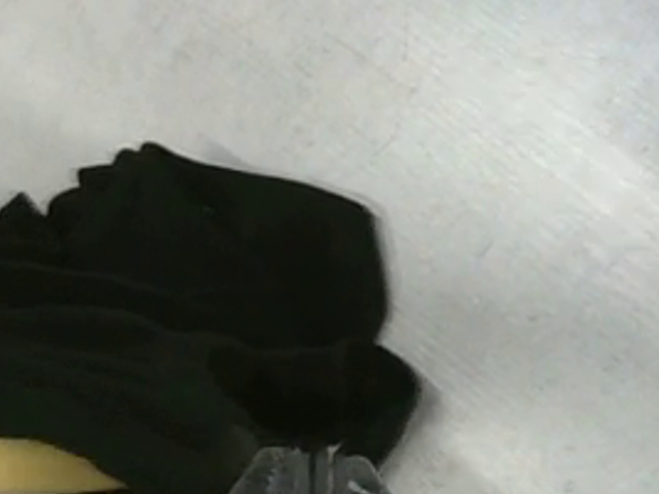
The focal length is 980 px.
**Question:** Please compute the straight-line distance between the spot at pixel (507, 122) and the spot at pixel (529, 23). I need it in cm.
**Answer:** About 4.3 centimetres

**Question:** What depth would a depth sensor at the camera report for the spot at pixel (620, 272) in cm?
**Answer:** About 39.7 centimetres

**Question:** Under 24 centimetres from the camera, the spot at pixel (529, 23)? Return a boolean.
**Answer:** False

